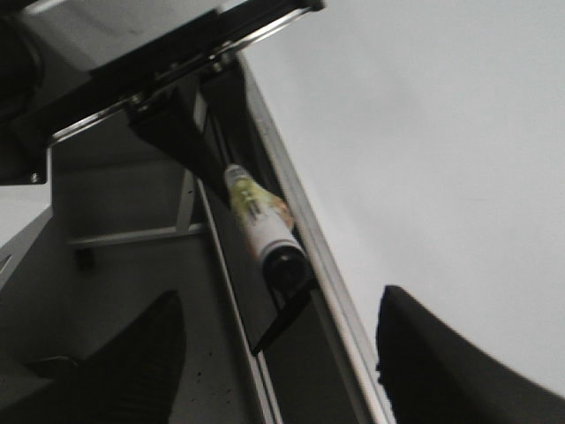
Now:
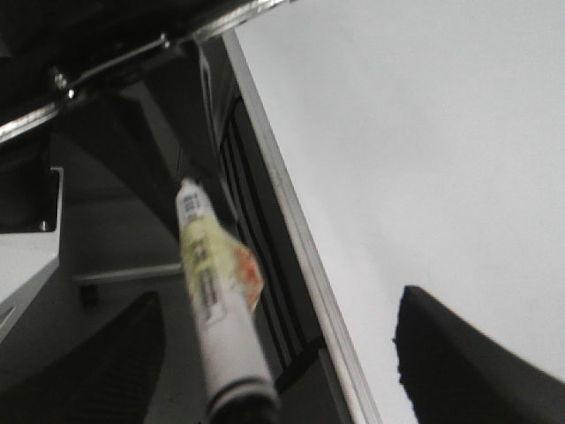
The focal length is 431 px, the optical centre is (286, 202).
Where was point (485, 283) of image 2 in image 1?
[468, 215]
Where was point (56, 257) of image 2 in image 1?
[49, 207]
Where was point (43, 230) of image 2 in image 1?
[34, 182]
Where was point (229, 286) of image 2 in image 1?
moved
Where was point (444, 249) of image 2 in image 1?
[429, 185]
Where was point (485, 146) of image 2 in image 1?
[470, 83]
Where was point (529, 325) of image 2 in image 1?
[509, 252]
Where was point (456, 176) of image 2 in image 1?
[442, 114]
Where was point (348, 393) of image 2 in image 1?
[337, 321]
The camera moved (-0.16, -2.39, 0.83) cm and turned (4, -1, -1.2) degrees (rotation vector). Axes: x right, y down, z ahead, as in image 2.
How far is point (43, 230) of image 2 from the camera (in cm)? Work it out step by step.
Same point in image 1: (34, 182)
Lens distortion: small
With the camera's turn undone = (34, 182) rotated by (-4, 1, 1.2) degrees = (44, 207)
Disparity in y = 207 - 230 = -23 px
Pixels from centre = 207 - 202 = 5 px
Depth = (focal length * move down - pixels from centre * move ahead) / disparity = (431 * (-2.39) - 5 * 0.83) / (-23) = (-1030.09 - 4.15) / (-23) = -1034.24 / (-23) = 45.0 cm
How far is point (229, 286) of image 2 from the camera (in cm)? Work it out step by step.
Same point in image 1: it moved, so can't triangulate
Estimated depth: about 11.7 cm
